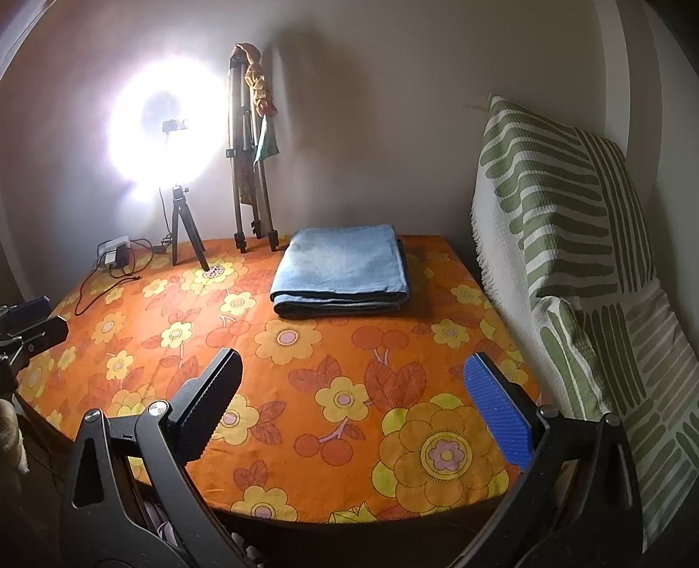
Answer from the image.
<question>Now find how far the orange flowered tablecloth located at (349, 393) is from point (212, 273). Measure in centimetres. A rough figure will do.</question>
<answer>42</answer>
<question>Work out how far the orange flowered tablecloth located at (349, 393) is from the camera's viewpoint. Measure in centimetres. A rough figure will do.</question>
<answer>32</answer>
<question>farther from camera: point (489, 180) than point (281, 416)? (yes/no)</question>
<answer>Yes.</answer>
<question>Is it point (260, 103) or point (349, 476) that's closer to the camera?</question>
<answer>point (349, 476)</answer>
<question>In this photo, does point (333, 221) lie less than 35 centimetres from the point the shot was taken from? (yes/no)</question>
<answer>No.</answer>
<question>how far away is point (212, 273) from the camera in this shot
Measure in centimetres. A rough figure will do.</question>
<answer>55</answer>
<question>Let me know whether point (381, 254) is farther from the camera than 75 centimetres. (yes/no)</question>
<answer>No.</answer>
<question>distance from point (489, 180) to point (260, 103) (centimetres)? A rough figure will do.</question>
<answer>52</answer>
